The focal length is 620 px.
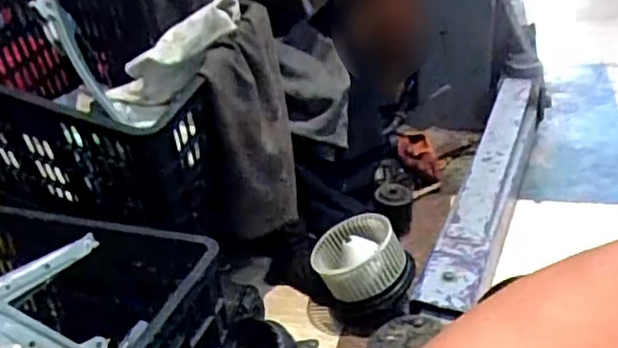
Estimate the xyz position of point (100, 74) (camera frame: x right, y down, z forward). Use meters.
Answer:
(-0.399, -0.191, 1.188)

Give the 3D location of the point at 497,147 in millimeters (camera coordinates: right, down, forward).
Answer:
(375, -52, 1246)

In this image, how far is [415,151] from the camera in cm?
142.8

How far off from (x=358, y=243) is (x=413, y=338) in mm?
250

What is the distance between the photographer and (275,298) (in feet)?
3.633

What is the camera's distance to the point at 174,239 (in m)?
0.815

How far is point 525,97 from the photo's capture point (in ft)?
4.641

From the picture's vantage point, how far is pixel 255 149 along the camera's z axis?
98.5 centimetres

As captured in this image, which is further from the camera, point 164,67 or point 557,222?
point 557,222

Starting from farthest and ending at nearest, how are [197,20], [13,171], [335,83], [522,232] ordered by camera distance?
[522,232] → [335,83] → [13,171] → [197,20]

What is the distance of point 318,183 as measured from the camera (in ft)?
3.711

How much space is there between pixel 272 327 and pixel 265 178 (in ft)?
0.924

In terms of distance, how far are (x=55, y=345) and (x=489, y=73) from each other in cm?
151.6

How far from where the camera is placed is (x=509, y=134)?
128.0 cm

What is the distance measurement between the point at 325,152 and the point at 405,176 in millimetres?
238

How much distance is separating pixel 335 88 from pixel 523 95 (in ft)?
1.597

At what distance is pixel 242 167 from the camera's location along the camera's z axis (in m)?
0.989

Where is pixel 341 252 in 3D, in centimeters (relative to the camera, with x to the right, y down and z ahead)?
(5.5, 13.2, 105.9)

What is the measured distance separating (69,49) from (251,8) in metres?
0.320

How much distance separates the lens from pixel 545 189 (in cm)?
135.5

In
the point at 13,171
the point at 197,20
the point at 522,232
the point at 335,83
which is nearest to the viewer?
the point at 197,20

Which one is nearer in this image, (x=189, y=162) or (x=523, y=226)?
(x=189, y=162)

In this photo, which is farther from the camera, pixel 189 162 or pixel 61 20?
pixel 61 20
